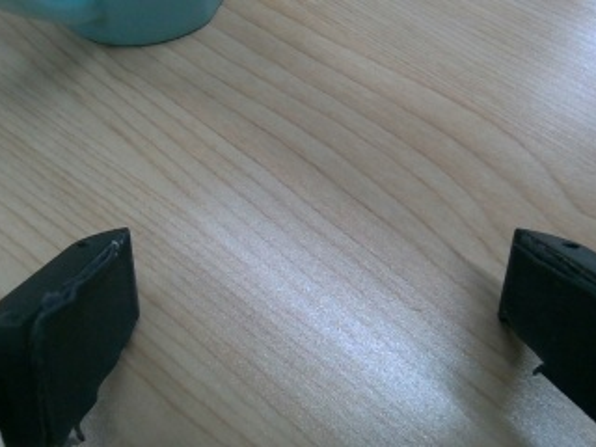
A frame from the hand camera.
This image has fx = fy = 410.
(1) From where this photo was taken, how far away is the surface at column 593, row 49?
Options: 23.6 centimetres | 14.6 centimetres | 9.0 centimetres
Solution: 14.6 centimetres
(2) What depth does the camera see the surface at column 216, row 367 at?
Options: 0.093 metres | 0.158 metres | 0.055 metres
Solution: 0.093 metres
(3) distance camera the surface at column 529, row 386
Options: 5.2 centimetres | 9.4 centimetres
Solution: 9.4 centimetres
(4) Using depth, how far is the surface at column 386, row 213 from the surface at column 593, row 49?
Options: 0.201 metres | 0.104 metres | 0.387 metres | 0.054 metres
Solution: 0.104 metres
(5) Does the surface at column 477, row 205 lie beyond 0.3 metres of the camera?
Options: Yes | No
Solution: No
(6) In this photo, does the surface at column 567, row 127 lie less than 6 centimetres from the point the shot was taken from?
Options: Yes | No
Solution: No
